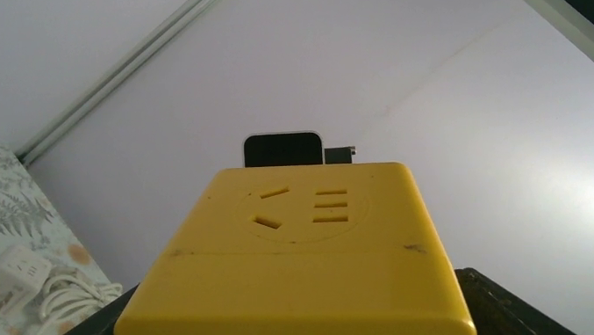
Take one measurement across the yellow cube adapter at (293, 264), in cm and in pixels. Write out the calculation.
Real span ≈ 5.6 cm
Opposite edges: (153, 264), (449, 264)
Span in pixels = 449 − 153 = 296 px
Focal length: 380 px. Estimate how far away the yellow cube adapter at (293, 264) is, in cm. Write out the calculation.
Depth = focal length × real span ÷ span in pixels = 380 × 5.6 ÷ 296 = 7.2 cm
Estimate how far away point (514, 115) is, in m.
0.710
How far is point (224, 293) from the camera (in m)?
0.065
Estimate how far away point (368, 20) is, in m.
0.761
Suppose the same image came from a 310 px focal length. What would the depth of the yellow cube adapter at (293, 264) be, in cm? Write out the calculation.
Depth = focal length × real span ÷ span in pixels = 310 × 5.6 ÷ 296 = 5.9 cm
